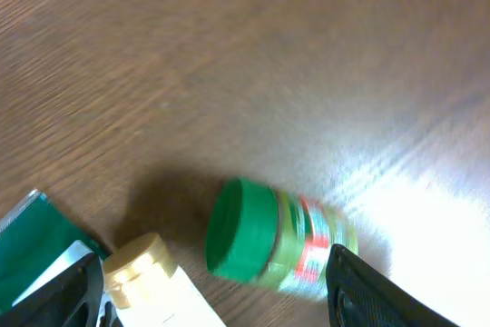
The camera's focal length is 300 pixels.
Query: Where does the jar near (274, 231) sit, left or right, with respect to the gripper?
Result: right
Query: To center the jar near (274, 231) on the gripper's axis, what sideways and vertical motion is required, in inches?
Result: 1.6 right, 1.6 down
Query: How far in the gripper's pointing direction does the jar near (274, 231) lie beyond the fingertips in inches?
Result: 2.7
